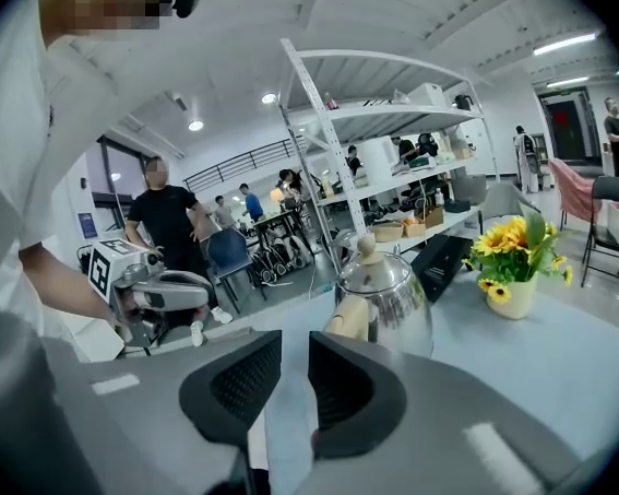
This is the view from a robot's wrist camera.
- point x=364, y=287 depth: 7 in
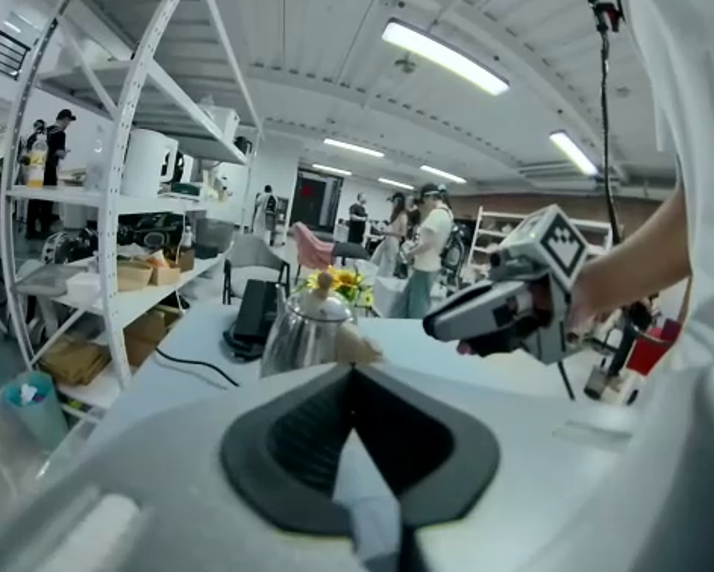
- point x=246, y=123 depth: 68 in
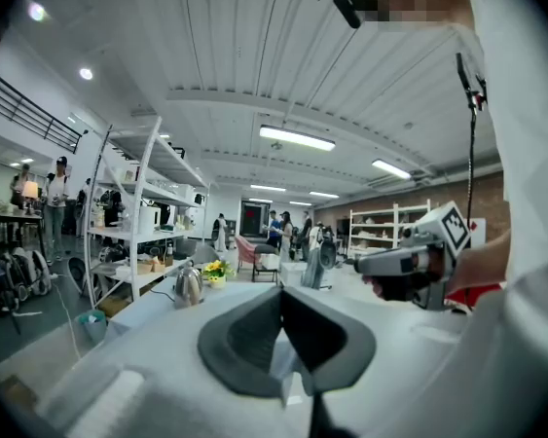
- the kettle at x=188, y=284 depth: 23 in
